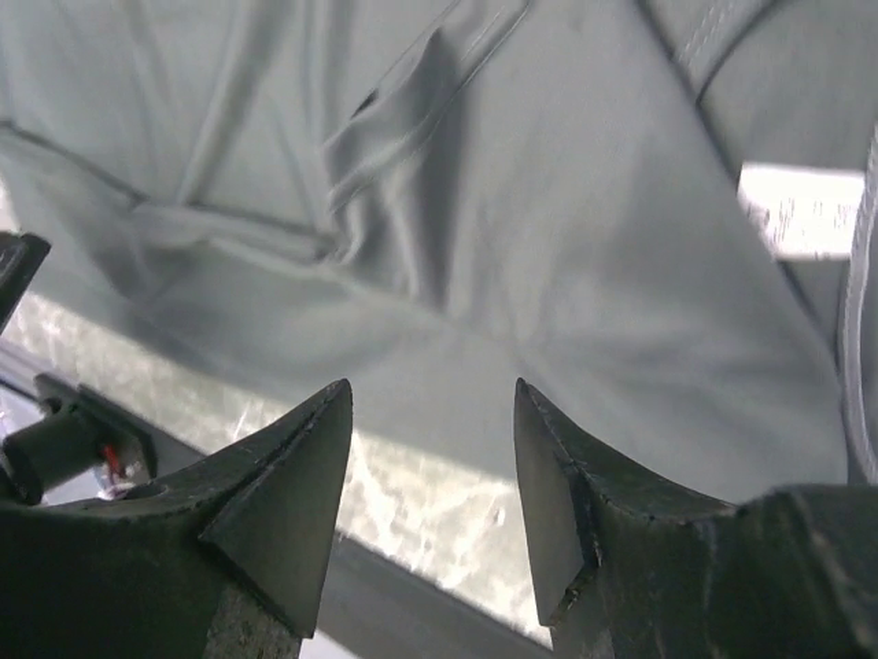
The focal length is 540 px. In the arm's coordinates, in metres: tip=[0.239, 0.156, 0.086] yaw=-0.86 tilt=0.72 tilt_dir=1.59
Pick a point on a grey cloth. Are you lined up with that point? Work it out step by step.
Grey cloth: pixel (431, 202)
Spot straight below the gripper: (546, 306)
Gap right in the picture: about -0.052 m
Gap up in the picture: about 0.033 m
Picture right, in the arm's axes = (cos(yaw), sin(yaw)) = (cos(-0.86), sin(-0.86)) = (0.652, -0.758)
Picture up, in the arm's axes = (-sin(yaw), cos(yaw)) = (0.758, 0.652)
Move = gap right * picture right + gap up * picture up = -0.052 * (0.652, -0.758) + 0.033 * (0.758, 0.652) = (-0.009, 0.061) m
New position = tip + move = (0.239, 0.156) + (-0.009, 0.061) = (0.230, 0.217) m
Length of the move = sqrt((-0.009)^2 + 0.061^2) = 0.062 m
Lined up (within 0.02 m)? 0.062 >= 0.02, so no
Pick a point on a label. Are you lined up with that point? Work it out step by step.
Label: pixel (803, 209)
Spot straight below the gripper: (546, 306)
Gap right in the picture: about 0.073 m
Gap up in the picture: about 0.047 m
Picture right, in the arm's axes = (cos(yaw), sin(yaw)) = (cos(-0.86), sin(-0.86)) = (0.652, -0.758)
Picture up, in the arm's axes = (-sin(yaw), cos(yaw)) = (0.758, 0.652)
Move = gap right * picture right + gap up * picture up = 0.073 * (0.652, -0.758) + 0.047 * (0.758, 0.652) = (0.083, -0.025) m
New position = tip + move = (0.239, 0.156) + (0.083, -0.025) = (0.322, 0.131) m
Length of the move = sqrt(0.083^2 + (-0.025)^2) = 0.087 m
Lined up (within 0.02 m)? 0.087 >= 0.02, so no
